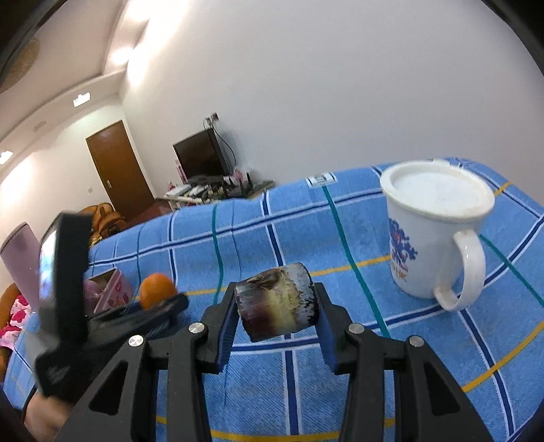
camera range to the spot at pixel column 134, row 290 (metres)	0.27
direct distance the spot at pixel column 124, row 97–the spot at pixel column 132, row 183 (metres)	1.82
measured distance the spot at pixel column 350, row 221 to the spot at pixel column 289, row 141 (metres)	1.19
